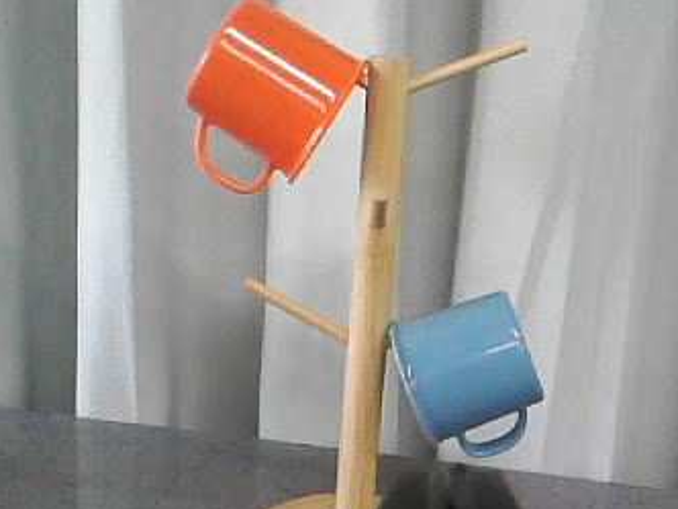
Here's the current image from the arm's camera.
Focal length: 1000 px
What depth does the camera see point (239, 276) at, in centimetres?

74.4 centimetres

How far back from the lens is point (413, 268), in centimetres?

70.7 centimetres

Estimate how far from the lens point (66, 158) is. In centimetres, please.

75.1 centimetres

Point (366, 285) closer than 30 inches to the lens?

Yes

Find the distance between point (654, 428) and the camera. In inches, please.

27.2 inches

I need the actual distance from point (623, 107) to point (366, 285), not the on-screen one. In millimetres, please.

221 millimetres

